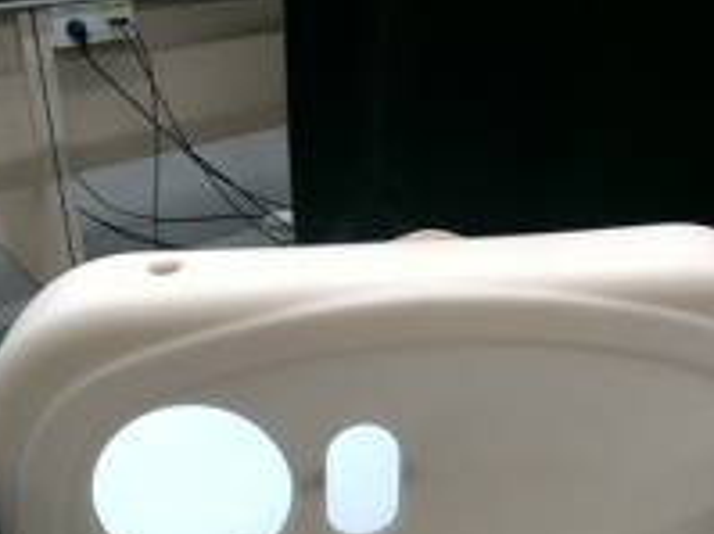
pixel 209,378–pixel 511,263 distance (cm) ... 3
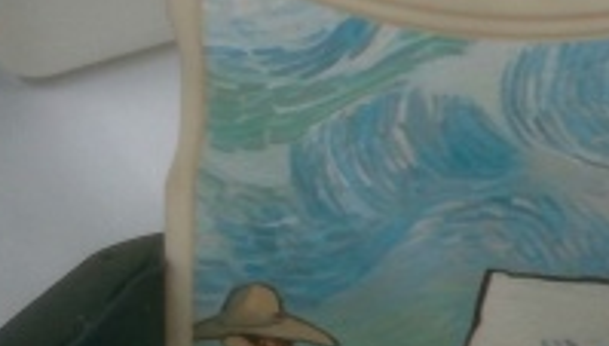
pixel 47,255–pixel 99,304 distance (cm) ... 18
